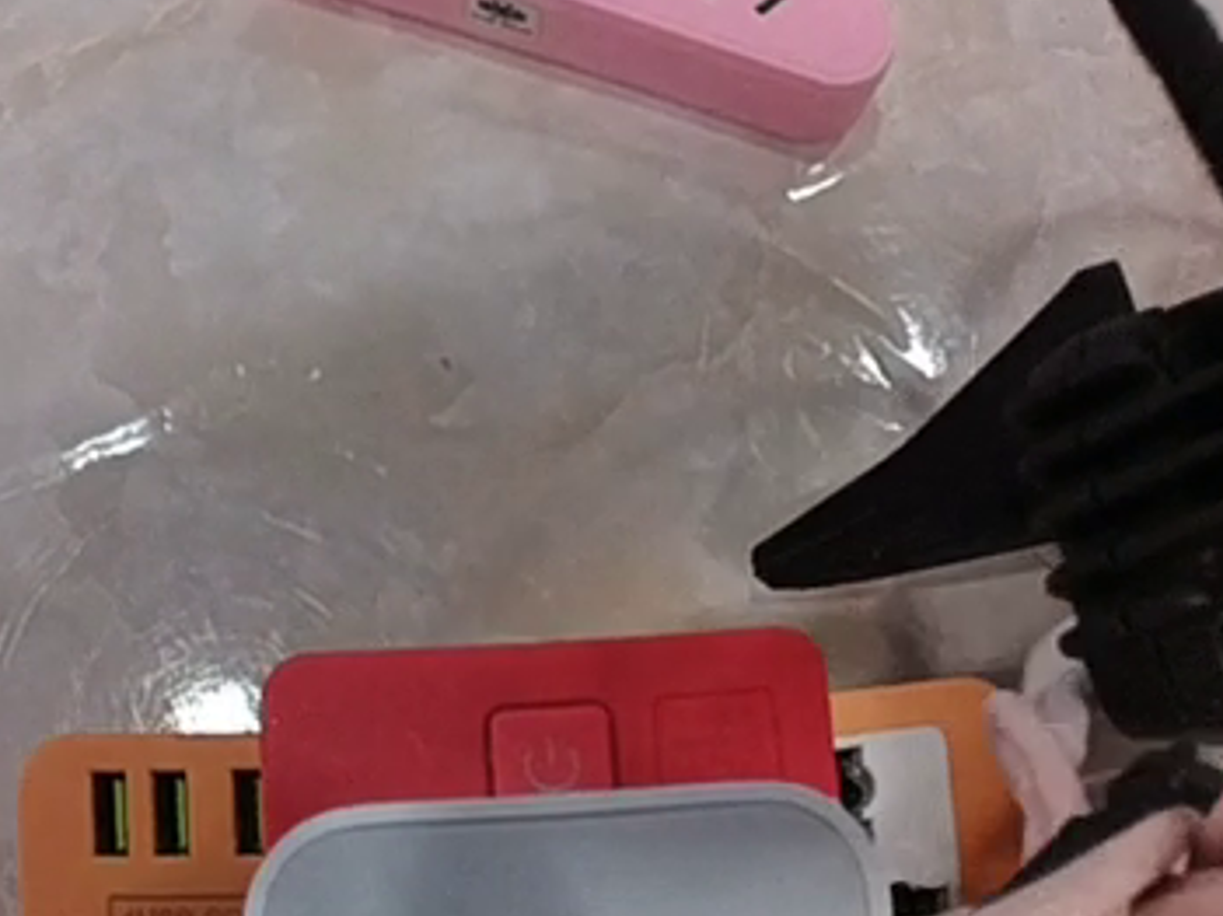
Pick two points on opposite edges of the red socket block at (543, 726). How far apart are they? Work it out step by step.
Real size ≈ 5.8 cm
Endpoints: (262, 751), (829, 702)
Size in pixels = √((829 − 262)² + (751 − 702)²) = 569 px
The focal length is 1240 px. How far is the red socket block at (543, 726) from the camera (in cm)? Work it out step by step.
Depth = focal length × real size ÷ size in pixels = 1240 × 5.8 ÷ 569 = 12.6 cm
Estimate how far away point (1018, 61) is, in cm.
27.8
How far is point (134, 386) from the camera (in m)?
0.226
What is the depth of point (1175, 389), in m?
0.156
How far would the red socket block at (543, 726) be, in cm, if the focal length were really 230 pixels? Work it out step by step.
Depth = focal length × real size ÷ size in pixels = 230 × 5.8 ÷ 569 = 2.3 cm
